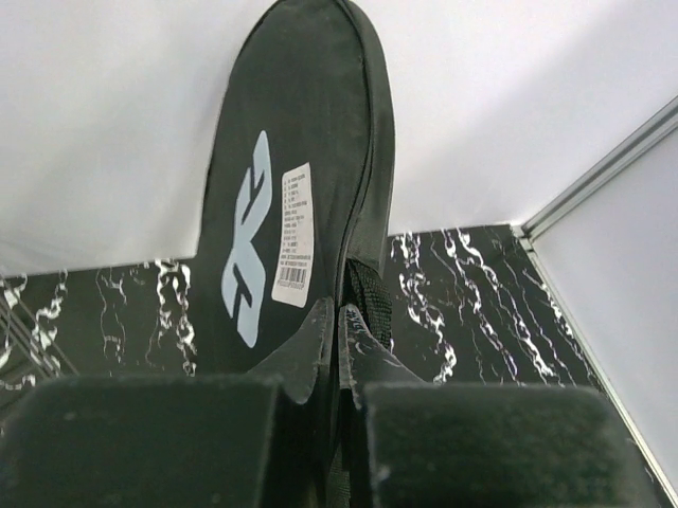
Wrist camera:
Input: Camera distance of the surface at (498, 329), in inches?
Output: 25 in
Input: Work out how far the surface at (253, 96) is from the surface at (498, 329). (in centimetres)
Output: 53 cm
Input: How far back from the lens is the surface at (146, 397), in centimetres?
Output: 3 cm
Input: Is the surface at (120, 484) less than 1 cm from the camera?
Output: No
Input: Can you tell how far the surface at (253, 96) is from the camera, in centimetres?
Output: 24 cm
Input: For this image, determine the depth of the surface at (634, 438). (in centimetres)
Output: 61 cm
